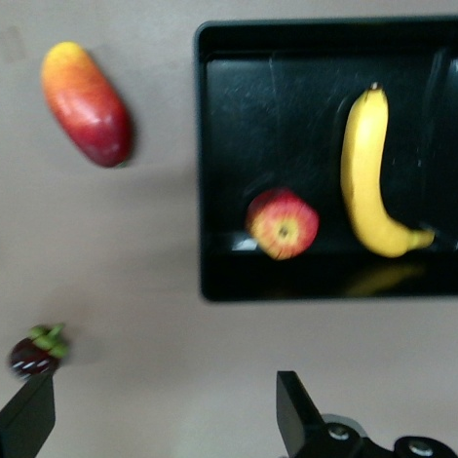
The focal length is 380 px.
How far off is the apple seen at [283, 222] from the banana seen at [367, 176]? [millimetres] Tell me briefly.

They're about 101 mm apart.

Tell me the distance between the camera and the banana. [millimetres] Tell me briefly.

The camera is 385 mm from the banana.

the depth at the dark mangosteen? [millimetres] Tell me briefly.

Estimated at 453 mm.

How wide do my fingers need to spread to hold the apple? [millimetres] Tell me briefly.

75 mm wide.

